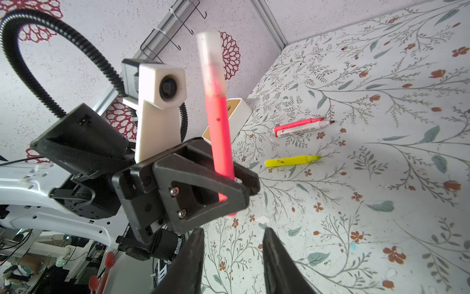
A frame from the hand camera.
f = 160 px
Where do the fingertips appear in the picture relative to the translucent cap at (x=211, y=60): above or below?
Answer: below
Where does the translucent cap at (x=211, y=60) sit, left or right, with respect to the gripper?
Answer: left
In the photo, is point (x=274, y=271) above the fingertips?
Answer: no
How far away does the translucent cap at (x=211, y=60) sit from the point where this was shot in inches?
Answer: 3.9
